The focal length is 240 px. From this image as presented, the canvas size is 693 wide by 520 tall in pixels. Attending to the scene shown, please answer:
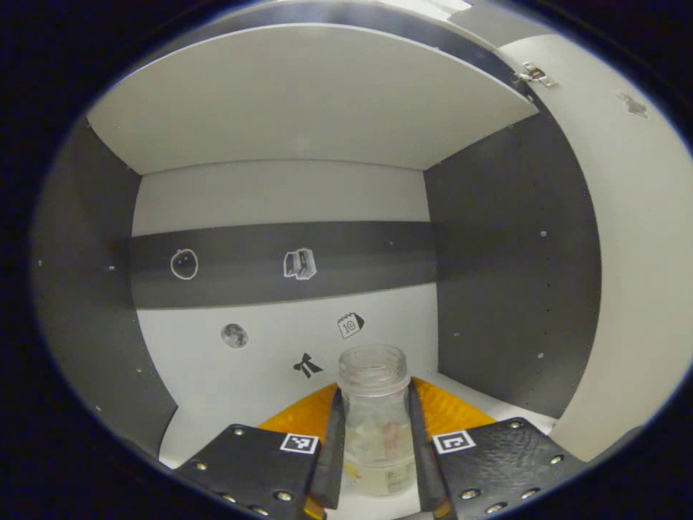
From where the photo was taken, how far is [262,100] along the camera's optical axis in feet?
0.56

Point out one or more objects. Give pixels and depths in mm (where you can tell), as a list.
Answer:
- clear glass bottle (375, 426)
- cabinet (310, 108): 200 mm

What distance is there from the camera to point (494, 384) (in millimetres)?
252

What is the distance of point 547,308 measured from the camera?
0.19 metres

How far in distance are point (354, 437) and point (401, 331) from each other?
0.996 ft

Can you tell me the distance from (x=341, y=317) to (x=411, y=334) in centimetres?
13.6

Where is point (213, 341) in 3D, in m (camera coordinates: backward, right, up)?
(-0.270, -0.192, -0.129)

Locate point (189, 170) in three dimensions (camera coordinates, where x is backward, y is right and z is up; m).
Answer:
(-0.270, -0.246, 0.156)

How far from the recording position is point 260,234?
0.31 meters

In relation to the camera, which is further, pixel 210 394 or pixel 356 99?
pixel 210 394

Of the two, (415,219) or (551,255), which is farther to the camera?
(415,219)

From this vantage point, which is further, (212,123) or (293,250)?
(293,250)

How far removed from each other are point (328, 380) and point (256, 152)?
1.333 feet

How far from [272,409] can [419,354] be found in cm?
28.4

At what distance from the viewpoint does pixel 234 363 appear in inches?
10.89

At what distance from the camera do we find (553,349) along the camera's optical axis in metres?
0.17

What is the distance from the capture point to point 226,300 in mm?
283

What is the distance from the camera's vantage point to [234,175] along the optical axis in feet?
0.97
